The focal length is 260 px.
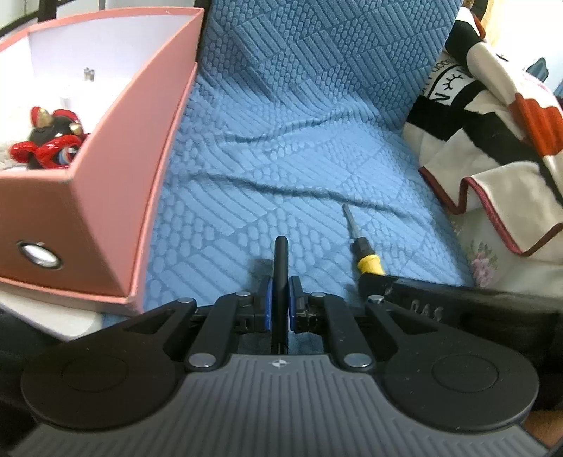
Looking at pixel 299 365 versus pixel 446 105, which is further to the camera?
pixel 446 105

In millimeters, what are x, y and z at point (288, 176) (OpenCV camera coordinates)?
(6, -47, 247)

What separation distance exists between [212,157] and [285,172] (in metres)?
0.070

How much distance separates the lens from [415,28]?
26.3 cm

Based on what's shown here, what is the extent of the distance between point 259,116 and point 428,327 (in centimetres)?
26.4

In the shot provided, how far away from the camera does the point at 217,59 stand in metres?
0.309

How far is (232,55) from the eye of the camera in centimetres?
30.8

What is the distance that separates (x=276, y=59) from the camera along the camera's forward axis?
12.63 inches

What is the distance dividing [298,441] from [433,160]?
0.388 metres

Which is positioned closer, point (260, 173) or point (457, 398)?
point (457, 398)

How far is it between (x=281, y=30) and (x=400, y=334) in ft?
1.242

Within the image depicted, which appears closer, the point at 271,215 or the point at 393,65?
the point at 271,215

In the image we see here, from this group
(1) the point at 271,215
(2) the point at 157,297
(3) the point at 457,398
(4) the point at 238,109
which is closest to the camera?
(3) the point at 457,398

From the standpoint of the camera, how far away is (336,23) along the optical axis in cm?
28.0

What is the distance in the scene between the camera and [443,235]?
0.270 metres

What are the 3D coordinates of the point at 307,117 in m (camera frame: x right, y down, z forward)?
(0.030, -0.129, 0.293)

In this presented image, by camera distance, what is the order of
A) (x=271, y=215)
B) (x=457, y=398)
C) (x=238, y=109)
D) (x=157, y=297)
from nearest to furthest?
(x=457, y=398), (x=157, y=297), (x=271, y=215), (x=238, y=109)

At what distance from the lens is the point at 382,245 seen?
23.6cm

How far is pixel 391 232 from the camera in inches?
9.90

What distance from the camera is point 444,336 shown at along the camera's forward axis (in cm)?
6.3

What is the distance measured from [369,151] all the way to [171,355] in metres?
0.296

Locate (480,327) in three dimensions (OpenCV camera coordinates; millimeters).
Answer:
(80, 41, 78)

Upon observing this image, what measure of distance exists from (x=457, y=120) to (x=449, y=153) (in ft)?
0.186
